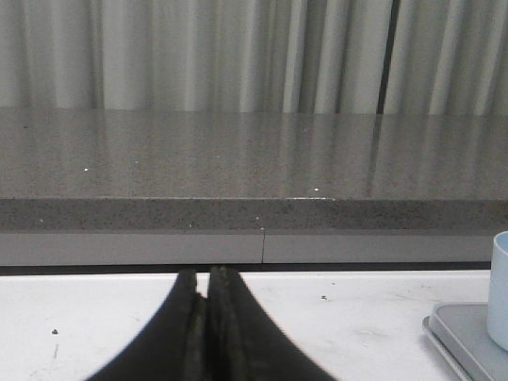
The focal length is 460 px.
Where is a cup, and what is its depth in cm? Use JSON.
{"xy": [496, 296], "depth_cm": 36.6}
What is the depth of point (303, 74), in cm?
101.9
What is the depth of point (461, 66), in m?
1.121
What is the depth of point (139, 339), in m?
0.085
